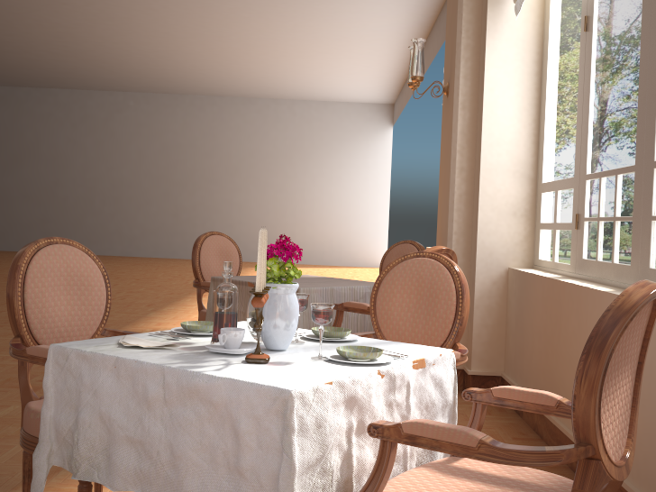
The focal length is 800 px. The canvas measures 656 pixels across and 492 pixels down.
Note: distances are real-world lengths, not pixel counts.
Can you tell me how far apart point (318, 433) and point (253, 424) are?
14cm

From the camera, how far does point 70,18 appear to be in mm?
12281

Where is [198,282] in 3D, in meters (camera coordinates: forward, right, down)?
(5.10, -0.82, 0.23)

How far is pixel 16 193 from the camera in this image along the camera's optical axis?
19496mm

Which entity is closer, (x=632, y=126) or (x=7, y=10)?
(x=632, y=126)

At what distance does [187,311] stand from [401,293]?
6.07 m

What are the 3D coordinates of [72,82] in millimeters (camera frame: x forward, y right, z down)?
(18373, -5882, -3767)

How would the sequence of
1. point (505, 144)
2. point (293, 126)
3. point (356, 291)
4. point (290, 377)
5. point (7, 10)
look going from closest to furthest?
point (290, 377)
point (356, 291)
point (505, 144)
point (7, 10)
point (293, 126)

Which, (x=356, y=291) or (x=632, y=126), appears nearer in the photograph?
(x=632, y=126)

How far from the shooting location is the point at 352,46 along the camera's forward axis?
43.6 feet

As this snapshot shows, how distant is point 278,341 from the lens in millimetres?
2074

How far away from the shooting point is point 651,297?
1.57m

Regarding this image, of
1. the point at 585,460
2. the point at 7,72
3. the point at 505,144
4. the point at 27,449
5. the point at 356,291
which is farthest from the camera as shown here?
the point at 7,72

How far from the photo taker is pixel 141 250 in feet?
64.0

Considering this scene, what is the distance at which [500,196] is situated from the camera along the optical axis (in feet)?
15.9

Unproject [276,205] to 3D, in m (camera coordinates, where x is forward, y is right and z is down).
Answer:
(19.45, -1.26, -0.98)

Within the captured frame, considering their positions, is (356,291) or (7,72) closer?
(356,291)

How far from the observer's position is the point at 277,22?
11895 mm

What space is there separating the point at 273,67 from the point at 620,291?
12971 millimetres

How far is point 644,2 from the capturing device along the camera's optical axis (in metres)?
3.21

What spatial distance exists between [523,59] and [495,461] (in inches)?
147

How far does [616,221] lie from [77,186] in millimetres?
17669

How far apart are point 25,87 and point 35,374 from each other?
16.1m
